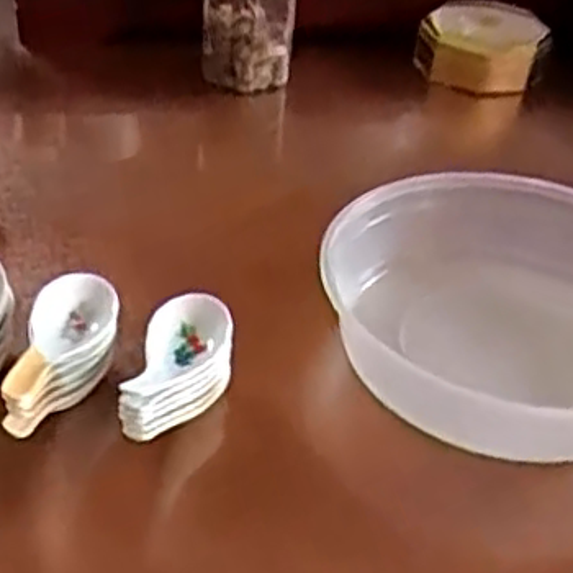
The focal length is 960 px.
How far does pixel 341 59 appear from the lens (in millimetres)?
1104

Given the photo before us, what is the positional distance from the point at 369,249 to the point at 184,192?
0.386 m

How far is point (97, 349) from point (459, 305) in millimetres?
279

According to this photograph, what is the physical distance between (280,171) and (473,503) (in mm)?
457

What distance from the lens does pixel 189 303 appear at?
1.887ft

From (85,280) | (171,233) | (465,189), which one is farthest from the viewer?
(171,233)

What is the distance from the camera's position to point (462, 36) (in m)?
0.976

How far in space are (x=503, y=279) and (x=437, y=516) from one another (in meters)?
0.212

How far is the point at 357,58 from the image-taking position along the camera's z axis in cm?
111.8

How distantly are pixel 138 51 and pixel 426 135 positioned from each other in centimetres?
31.6

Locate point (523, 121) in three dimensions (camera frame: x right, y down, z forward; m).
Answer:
(0.236, -0.164, 0.980)

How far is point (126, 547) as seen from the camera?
0.539 m

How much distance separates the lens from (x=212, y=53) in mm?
922

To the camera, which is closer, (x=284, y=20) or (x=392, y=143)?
(x=284, y=20)

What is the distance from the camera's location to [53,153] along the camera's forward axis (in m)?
1.087

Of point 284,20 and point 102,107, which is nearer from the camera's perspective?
point 284,20

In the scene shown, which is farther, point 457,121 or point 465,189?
point 457,121

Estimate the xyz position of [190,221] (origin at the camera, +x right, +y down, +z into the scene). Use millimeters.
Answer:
(-102, -69, 1019)

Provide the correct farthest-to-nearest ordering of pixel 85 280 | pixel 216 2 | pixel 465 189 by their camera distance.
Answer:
pixel 216 2 → pixel 465 189 → pixel 85 280

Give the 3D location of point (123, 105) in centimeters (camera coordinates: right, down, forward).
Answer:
(-18.0, -20.0, 105.7)

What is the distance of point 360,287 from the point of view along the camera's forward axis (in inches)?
26.32

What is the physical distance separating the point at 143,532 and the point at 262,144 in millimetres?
497

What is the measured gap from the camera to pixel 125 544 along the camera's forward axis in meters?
0.541
